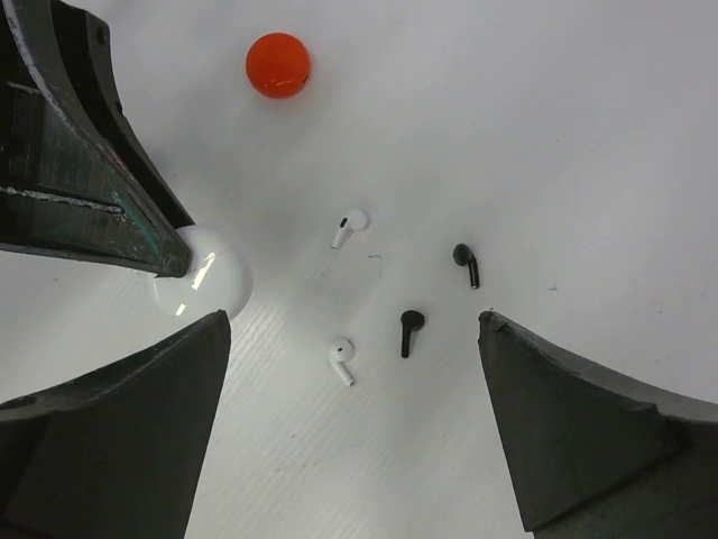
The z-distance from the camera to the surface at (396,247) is 31.2 cm.
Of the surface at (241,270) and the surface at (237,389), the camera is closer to the surface at (241,270).
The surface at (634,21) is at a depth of 32.1 cm.
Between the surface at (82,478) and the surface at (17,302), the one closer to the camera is the surface at (82,478).
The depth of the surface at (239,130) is 33.6 cm.
